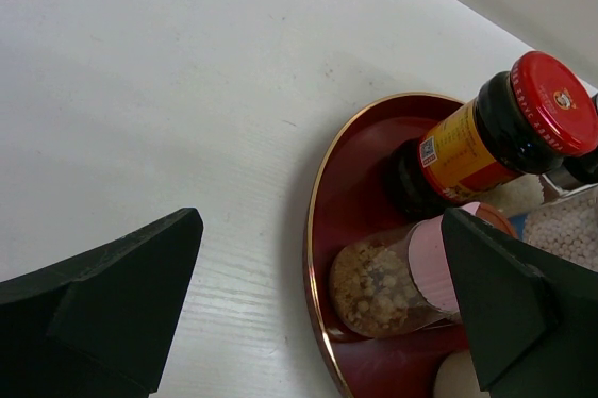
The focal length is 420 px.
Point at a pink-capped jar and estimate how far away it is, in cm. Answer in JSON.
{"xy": [391, 287], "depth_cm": 22.7}
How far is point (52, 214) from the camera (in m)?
0.208
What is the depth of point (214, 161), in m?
0.264
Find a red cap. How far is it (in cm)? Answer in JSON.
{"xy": [551, 97], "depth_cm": 22.4}
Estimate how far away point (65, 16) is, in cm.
25.4
